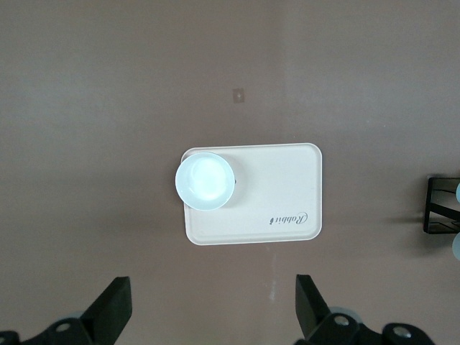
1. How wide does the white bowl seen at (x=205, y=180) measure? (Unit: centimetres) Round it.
~12 cm
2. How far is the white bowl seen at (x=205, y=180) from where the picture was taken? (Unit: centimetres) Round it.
~60 cm
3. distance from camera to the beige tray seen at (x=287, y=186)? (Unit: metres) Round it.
~0.62 m
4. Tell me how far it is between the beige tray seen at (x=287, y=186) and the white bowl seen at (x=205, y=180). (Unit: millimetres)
~180 mm
